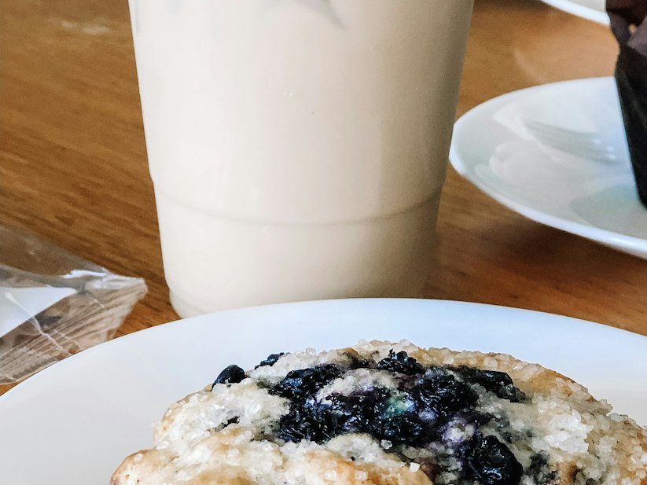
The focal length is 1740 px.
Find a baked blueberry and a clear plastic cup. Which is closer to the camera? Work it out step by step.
Baked blueberry: pixel (305, 381), depth ~ 32.4 cm
Clear plastic cup: pixel (300, 19), depth ~ 37.0 cm
Comparison: 32.4 < 37.0
Closer: baked blueberry
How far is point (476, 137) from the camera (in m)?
0.49
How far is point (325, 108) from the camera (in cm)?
38.2
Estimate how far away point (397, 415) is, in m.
0.31
